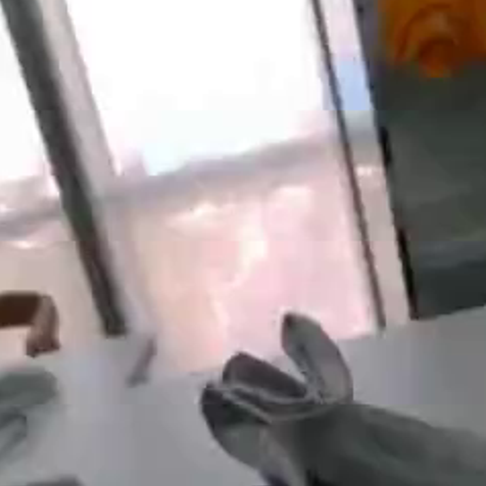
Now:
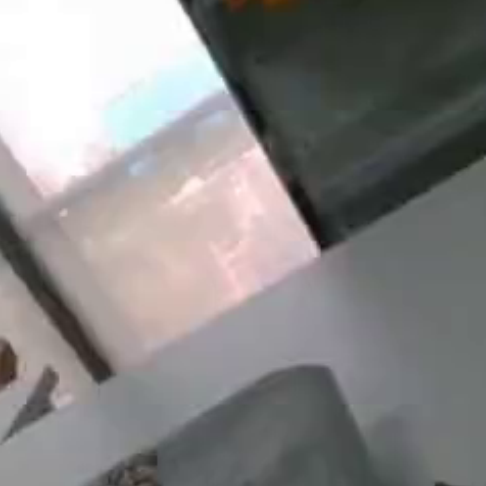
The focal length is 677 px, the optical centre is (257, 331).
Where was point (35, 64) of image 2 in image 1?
[160, 52]
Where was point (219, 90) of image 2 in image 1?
[321, 130]
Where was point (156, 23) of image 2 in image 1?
[284, 52]
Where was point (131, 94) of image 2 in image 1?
[239, 108]
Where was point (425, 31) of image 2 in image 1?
out of view
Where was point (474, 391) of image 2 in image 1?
out of view
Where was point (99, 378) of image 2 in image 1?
hidden
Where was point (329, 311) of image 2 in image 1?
out of view
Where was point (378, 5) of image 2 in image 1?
out of view
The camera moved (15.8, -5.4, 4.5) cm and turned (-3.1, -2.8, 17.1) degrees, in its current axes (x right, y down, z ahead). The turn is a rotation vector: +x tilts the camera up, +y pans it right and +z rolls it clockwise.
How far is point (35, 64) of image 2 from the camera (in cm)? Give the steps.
Match in image 1: (160, 52)
Lens distortion: small
Corrected for the turn = (160, 52) rotated by (3.1, 2.8, -17.1) degrees = (107, 48)
Parallax in x = 107 − 35 = 72 px
Pixels from centre = 107 − 257 = -150 px
Depth = (focal length × move right − pixels from centre × move ahead) ÷ parallax = (677 × 15.8 − (-150) × 4.5) ÷ 72 = (10696.6 − (-675)) ÷ 72 = 11371.6 ÷ 72 = 157.9 cm
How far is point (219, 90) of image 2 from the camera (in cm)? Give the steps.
Match in image 1: (321, 130)
Lens distortion: small
Corrected for the turn = (321, 130) rotated by (3.1, 2.8, -17.1) degrees = (287, 74)
Parallax in x = 287 − 219 = 68 px
Pixels from centre = 287 − 257 = 30 px
Depth = (focal length × move right − pixels from centre × move ahead) ÷ parallax = (677 × 15.8 − 30 × 4.5) ÷ 68 = (10696.6 − 135) ÷ 68 = 10561.6 ÷ 68 = 155.3 cm
